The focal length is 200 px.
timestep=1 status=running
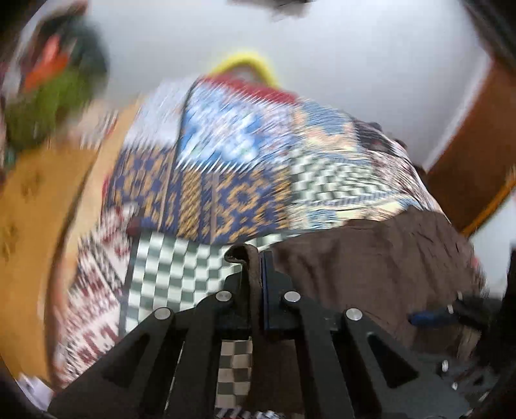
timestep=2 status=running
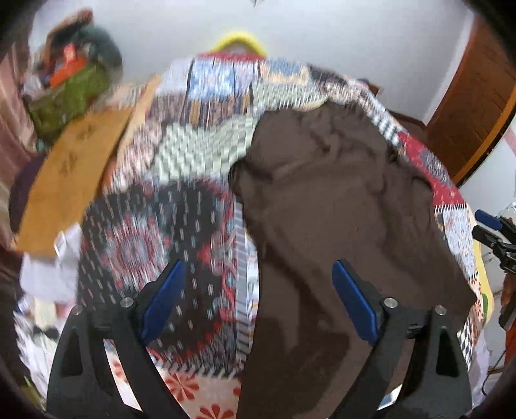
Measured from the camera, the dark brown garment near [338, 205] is 22.4 centimetres away.
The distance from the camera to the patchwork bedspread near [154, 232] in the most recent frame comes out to 23.0 centimetres.
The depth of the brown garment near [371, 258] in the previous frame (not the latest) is 17.6 centimetres.
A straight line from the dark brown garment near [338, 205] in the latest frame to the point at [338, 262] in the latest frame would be 13.7 centimetres long.
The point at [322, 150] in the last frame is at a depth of 28.3 centimetres.
